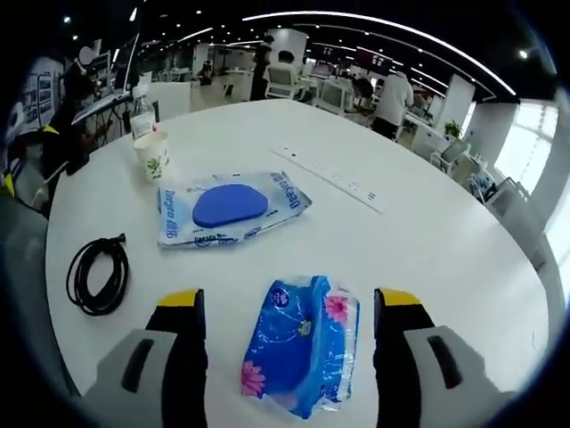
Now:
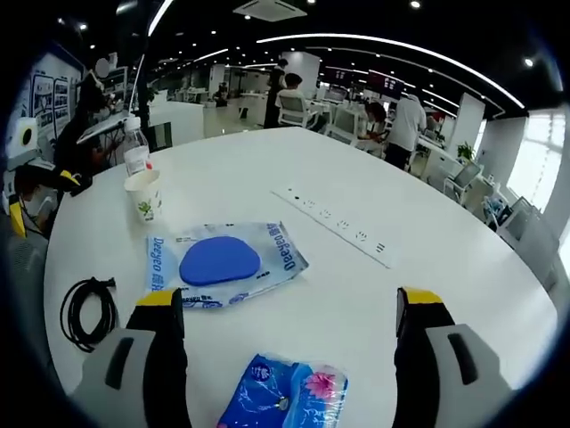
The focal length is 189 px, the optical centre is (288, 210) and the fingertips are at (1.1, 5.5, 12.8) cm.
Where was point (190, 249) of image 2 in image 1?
[200, 197]
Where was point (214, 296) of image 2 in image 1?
[228, 234]
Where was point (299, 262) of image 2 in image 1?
[303, 200]
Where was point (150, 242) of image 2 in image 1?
[162, 193]
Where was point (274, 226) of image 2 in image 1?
[277, 174]
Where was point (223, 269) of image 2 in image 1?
[234, 211]
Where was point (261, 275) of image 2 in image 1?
[270, 214]
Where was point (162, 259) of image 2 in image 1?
[175, 207]
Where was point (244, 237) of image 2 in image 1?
[251, 184]
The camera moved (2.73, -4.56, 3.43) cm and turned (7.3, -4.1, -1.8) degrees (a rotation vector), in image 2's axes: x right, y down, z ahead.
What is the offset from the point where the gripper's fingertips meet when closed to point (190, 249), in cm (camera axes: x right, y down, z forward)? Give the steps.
In image 1: (200, 197)
Lens distortion: too large to triangulate
Estimated depth ~ 23.7 cm
Right of the camera ~ -13.9 cm
Down from the camera ~ 5.5 cm
Offset = (right, down, depth) - fingertips = (-13.9, 5.5, 23.7) - (1.1, 5.5, 12.8) = (-15.0, 0.0, 10.9) cm
Would the fingertips close on that exact spot? no
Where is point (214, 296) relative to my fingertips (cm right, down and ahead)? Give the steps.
In image 1: (228, 234)
Lens distortion: too large to triangulate
Estimated depth ~ 19.3 cm
Right of the camera ~ -8.7 cm
Down from the camera ~ 10.2 cm
Offset = (right, down, depth) - fingertips = (-8.7, 10.2, 19.3) - (1.1, 5.5, 12.8) = (-9.8, 4.7, 6.5) cm
Would the fingertips close on that exact spot? no
